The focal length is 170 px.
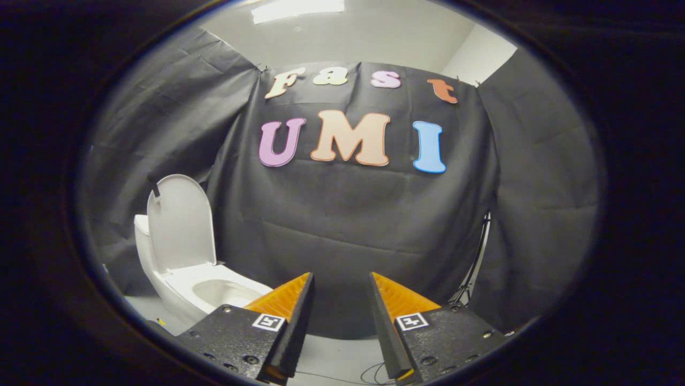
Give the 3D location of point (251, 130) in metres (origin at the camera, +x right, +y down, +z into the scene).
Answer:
(-0.581, -0.463, 0.854)

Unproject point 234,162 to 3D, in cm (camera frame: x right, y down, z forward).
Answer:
(-67.2, -23.7, 84.2)

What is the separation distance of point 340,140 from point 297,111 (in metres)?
0.33

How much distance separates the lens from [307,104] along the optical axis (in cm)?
76.7

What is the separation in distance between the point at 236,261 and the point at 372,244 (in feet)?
2.35

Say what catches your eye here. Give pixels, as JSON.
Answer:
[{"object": "white toilet", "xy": [180, 292]}]

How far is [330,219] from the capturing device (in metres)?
0.70

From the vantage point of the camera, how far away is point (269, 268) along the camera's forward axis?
69.2cm

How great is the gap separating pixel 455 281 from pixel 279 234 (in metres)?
0.94

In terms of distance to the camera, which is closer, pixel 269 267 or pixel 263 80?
pixel 269 267

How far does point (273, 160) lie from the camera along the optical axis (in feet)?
2.52

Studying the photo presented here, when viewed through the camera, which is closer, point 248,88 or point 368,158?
point 368,158

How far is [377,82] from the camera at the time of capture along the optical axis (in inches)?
28.42

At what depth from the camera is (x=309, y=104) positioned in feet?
2.51

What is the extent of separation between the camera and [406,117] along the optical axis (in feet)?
2.29

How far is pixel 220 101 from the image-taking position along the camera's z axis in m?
0.77

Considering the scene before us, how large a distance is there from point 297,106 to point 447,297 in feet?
4.85
